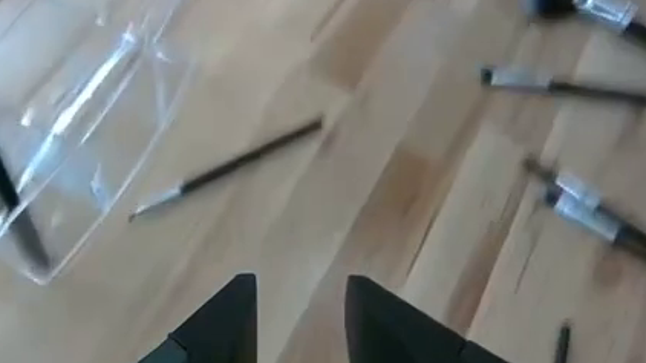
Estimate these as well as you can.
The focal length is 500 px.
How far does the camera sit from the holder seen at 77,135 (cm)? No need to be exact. 30 cm.
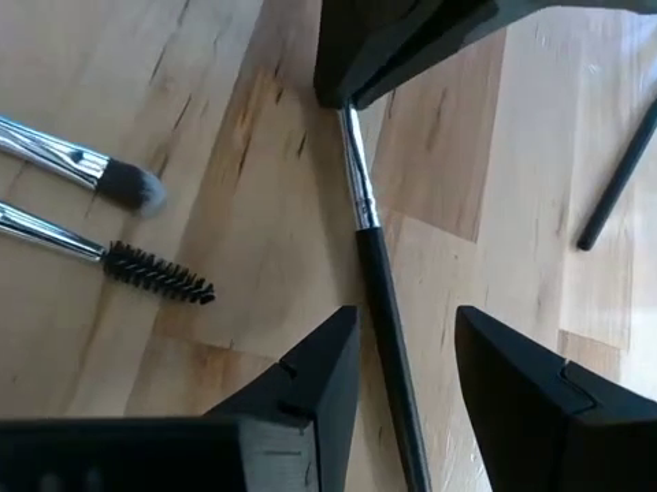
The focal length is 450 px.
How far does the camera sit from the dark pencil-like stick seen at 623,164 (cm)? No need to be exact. 19 cm.
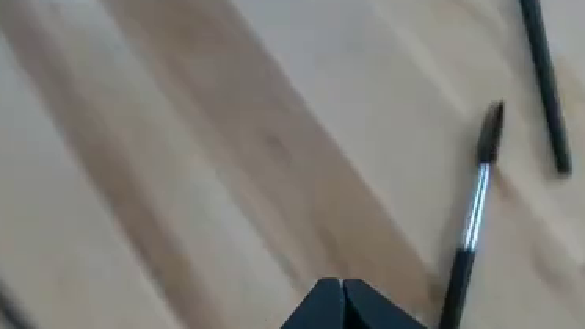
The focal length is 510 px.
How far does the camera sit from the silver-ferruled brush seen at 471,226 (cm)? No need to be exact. 18 cm.
